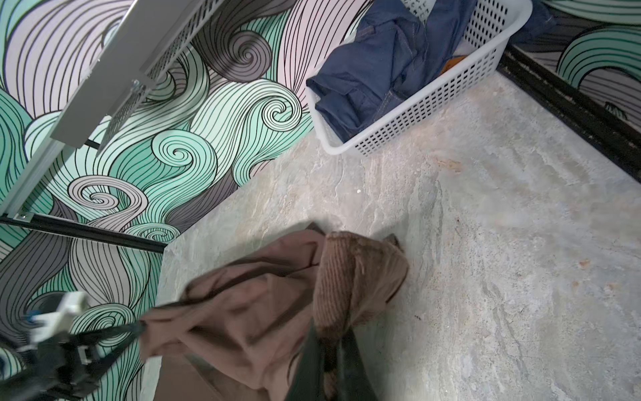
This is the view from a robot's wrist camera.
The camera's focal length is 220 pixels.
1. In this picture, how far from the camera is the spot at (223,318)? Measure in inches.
14.7
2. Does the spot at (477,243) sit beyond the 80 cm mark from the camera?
no
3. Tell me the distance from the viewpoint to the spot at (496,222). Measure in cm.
32.5
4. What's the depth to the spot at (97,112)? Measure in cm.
34.4
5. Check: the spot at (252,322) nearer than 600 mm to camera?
yes
